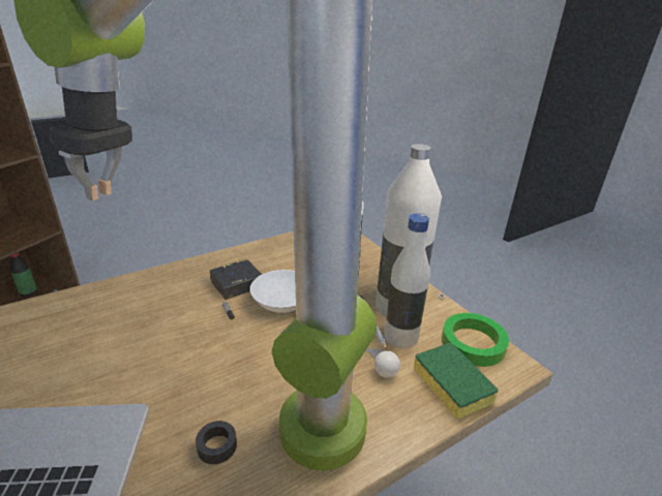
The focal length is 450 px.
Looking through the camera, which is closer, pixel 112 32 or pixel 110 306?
pixel 112 32

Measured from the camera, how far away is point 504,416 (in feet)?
4.601

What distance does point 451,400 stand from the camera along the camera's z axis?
634 mm

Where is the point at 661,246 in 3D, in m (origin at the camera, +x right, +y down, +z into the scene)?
(1.773, -0.008, 2.399)

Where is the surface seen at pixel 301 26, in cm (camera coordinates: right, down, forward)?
(-2.2, -16.6, 33.4)

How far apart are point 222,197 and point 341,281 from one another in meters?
2.410

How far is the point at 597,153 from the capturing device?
8.034 ft

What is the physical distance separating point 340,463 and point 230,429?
15.0 cm

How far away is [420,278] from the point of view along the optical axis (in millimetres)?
683

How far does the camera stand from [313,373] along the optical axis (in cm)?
48.4

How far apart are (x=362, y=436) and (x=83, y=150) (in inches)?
19.32

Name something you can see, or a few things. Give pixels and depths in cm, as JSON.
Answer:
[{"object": "box", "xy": [234, 278], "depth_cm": 86.1}, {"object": "sponge", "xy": [455, 379], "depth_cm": 65.7}, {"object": "bottle", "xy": [409, 286], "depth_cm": 68.8}, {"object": "ball", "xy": [387, 364], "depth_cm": 67.3}]

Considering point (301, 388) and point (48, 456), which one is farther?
point (48, 456)

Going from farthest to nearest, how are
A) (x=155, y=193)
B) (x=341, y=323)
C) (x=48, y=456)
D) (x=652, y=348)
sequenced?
(x=155, y=193), (x=652, y=348), (x=48, y=456), (x=341, y=323)

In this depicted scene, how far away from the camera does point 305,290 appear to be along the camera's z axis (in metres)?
0.456

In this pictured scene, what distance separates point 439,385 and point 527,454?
33.58 inches

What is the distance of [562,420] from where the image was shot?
1400mm

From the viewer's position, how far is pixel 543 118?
204.2 centimetres
